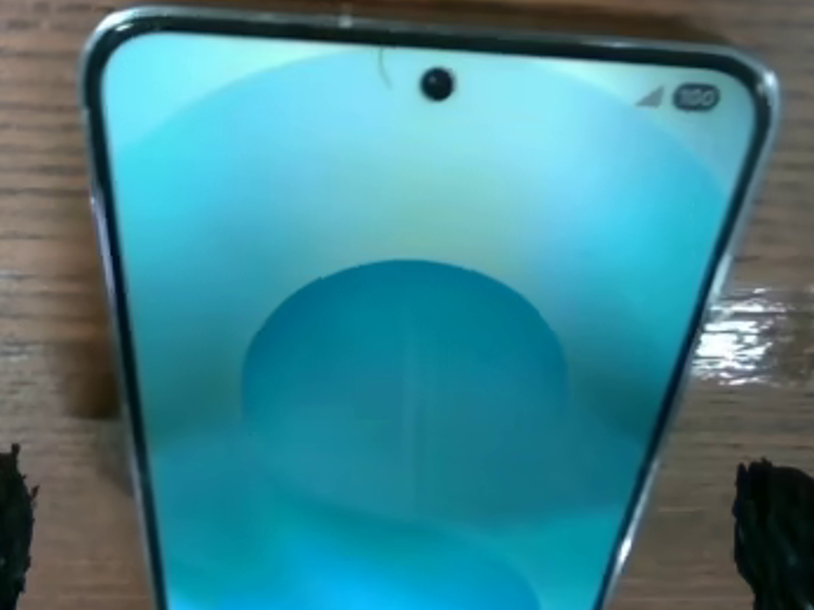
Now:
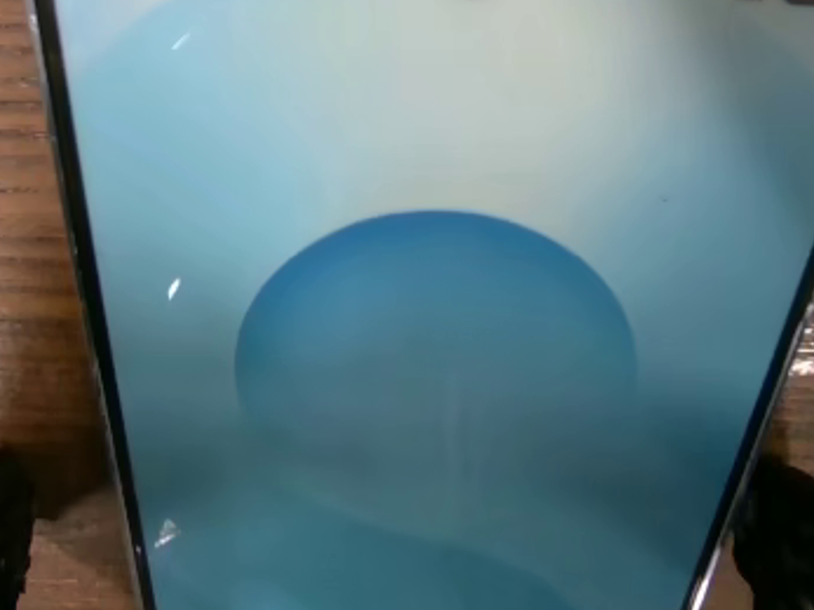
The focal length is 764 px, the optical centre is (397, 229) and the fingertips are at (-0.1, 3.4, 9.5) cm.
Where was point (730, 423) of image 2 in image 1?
[640, 427]
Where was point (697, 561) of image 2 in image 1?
[620, 532]
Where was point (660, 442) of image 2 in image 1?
[587, 438]
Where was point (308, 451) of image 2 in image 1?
[299, 449]
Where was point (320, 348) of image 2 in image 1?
[310, 366]
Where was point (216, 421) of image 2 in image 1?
[222, 425]
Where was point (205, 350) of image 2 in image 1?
[216, 372]
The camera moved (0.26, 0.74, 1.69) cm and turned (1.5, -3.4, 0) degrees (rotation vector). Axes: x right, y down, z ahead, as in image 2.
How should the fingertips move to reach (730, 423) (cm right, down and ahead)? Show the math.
In image 1: (640, 427)
Lens distortion: small
With the camera's turn undone = (640, 427) rotated by (-1.5, 3.4, 0) degrees = (693, 453)
Disparity in x = 693 − 730 = -37 px
Pixels from centre = 693 − 397 = 296 px
Depth = (focal length × move right − pixels from centre × move ahead) ÷ disparity = (764 × 0.26 − 296 × 1.69) ÷ (-37) = (198.64 − 500.24) ÷ (-37) = -301.6 ÷ (-37) = 8.2 cm
Right of the camera = (x − centre x) × depth ÷ focal length = (730 − 397) × 8.2 ÷ 764 = 3.6 cm
Down from the camera = (y − centre y) × depth ÷ focal length = (423 − 229) × 8.2 ÷ 764 = 2.1 cm
From the fingertips = (right, down, depth) − fingertips = (3.6, 2.1, 8.2) − (-0.1, 3.4, 9.5) = (3.7, -1.3, -1.3) cm
Would the fingertips close on that exact spot? no
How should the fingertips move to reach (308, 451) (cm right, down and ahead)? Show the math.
In image 1: (299, 449)
Lens distortion: small
With the camera's turn undone = (299, 449) rotated by (-1.5, 3.4, 0) degrees = (344, 469)
Disparity in x = 344 − 308 = 36 px
Pixels from centre = 344 − 397 = -53 px
Depth = (focal length × move right − pixels from centre × move ahead) ÷ disparity = (764 × 0.26 − (-53) × 1.69) ÷ 36 = (198.64 − (-89.57)) ÷ 36 = 288.21 ÷ 36 = 8.0 cm
Right of the camera = (x − centre x) × depth ÷ focal length = (308 − 397) × 8.0 ÷ 764 = -0.9 cm
Down from the camera = (y − centre y) × depth ÷ focal length = (451 − 229) × 8.0 ÷ 764 = 2.3 cm
From the fingertips = (right, down, depth) − fingertips = (-0.9, 2.3, 8.0) − (-0.1, 3.4, 9.5) = (-0.8, -1.1, -1.5) cm
Would the fingertips close on that exact spot? maybe
